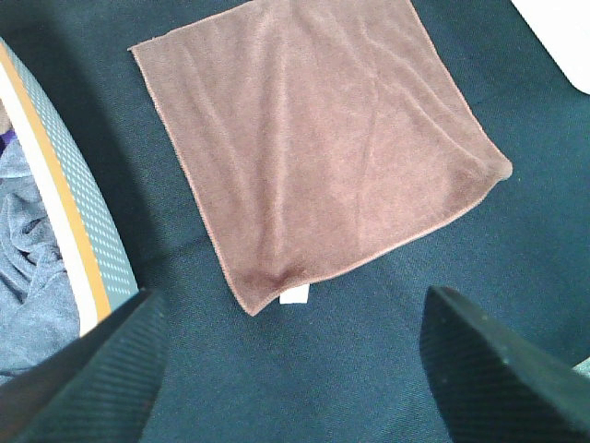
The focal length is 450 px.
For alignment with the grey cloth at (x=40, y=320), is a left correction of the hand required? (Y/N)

Y.

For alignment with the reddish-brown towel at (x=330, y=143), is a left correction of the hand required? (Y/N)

N.

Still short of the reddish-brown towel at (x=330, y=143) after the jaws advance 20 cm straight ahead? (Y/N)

Y.

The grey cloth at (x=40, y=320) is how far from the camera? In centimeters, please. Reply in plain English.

Its depth is about 36.2 cm.

